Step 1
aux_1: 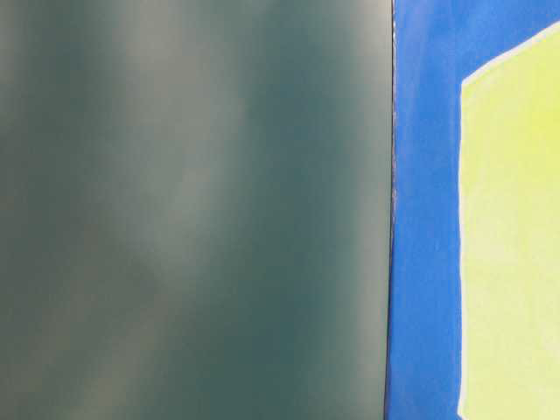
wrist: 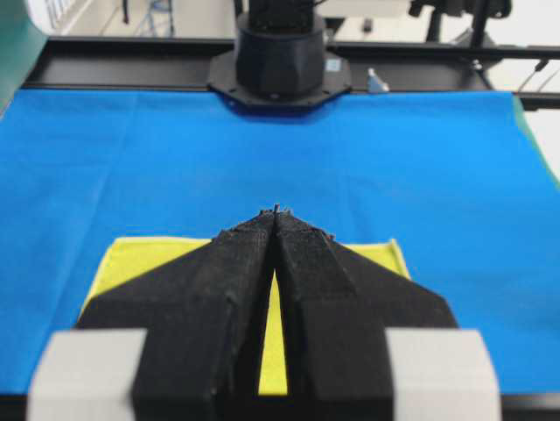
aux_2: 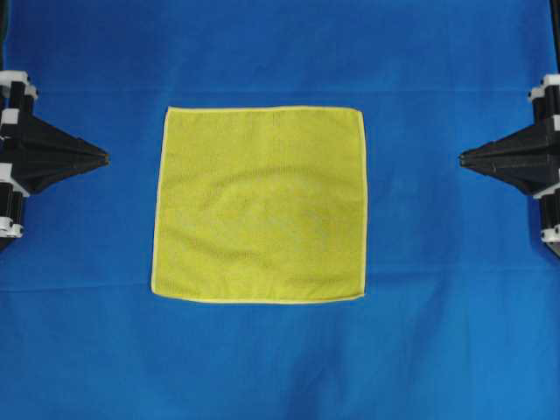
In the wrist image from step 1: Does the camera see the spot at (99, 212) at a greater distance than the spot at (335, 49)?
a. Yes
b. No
b
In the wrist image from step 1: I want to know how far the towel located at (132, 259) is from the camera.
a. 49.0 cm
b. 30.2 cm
a
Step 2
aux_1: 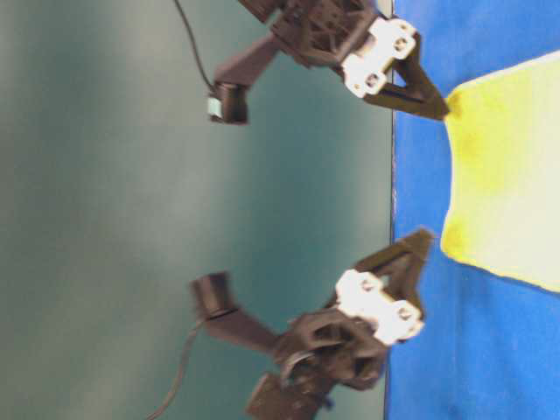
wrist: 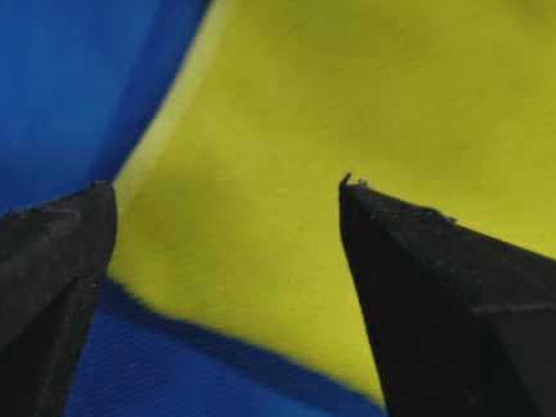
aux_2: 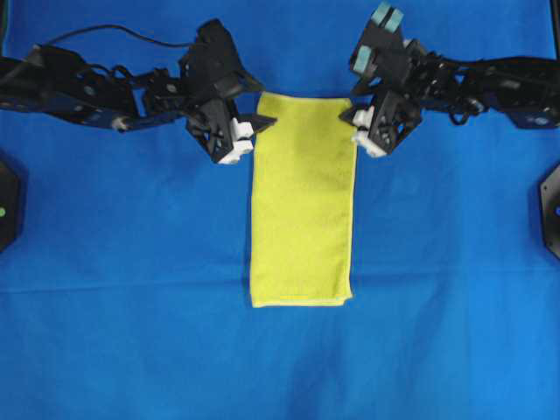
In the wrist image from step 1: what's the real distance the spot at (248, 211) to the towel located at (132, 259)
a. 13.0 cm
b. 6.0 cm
a
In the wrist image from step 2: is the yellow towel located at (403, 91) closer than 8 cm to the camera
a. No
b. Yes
a
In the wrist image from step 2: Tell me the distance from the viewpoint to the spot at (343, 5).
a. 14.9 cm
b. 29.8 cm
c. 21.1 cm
c
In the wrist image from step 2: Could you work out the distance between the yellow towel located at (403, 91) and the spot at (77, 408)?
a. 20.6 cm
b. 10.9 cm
b
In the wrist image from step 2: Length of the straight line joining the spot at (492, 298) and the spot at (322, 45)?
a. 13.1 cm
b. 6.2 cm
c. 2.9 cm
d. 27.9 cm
a
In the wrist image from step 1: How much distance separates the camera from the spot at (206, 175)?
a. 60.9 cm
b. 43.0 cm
a
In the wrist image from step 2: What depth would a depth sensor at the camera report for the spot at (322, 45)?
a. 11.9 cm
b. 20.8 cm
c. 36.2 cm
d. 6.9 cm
b
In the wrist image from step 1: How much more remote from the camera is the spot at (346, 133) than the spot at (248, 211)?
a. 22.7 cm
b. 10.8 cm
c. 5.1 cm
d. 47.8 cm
b
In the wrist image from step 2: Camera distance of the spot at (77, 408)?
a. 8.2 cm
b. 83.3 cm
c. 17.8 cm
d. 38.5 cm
c
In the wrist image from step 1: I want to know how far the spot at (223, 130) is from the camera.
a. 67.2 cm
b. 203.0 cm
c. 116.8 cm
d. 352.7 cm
a
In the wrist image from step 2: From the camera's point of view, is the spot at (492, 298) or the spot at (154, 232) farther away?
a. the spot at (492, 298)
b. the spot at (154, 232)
b
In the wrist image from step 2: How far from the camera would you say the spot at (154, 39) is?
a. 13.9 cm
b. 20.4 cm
b
